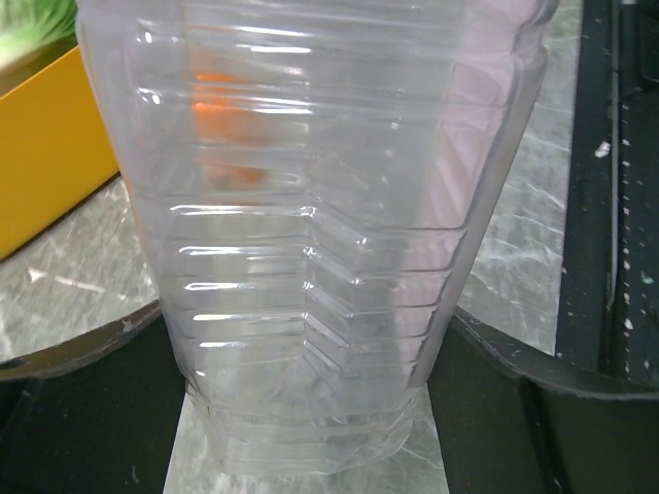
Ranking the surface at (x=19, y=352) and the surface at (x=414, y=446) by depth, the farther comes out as the surface at (x=19, y=352).
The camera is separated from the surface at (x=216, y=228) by 8 cm.
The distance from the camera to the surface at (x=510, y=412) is 8 cm.
